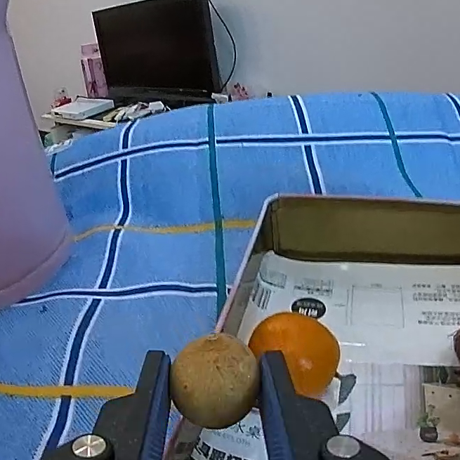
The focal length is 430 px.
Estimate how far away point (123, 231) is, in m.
0.320
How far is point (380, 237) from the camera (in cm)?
24.7
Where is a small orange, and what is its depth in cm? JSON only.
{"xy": [309, 347], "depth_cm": 17.0}
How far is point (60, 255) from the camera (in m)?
0.300
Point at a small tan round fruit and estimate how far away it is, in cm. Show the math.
Pixel: (215, 378)
Edges: (170, 381), (258, 381)
Apparent size = 258 - 170 = 88 px
Real size ≈ 2.3 cm
Distance = focal length × real size / apparent size = 430 × 2.3 / 88 = 11.2 cm
